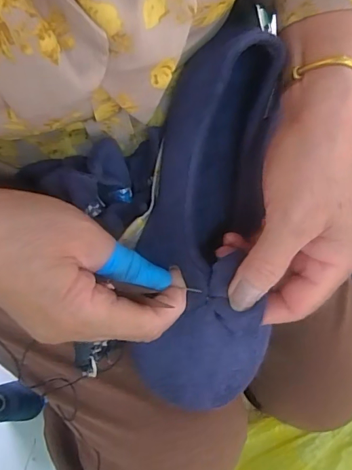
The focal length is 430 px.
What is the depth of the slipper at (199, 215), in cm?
27.1
